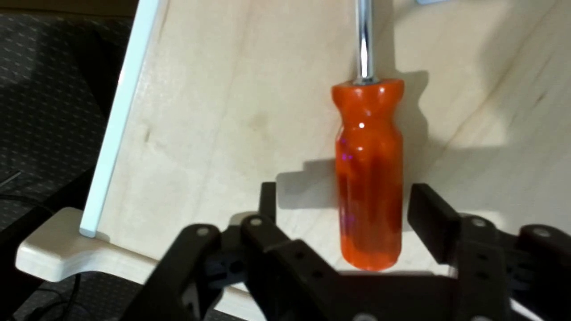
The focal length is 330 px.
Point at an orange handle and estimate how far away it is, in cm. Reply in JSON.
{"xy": [370, 187], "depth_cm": 13.6}
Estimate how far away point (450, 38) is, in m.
0.143
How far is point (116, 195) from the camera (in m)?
0.170
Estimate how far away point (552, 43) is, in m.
0.145
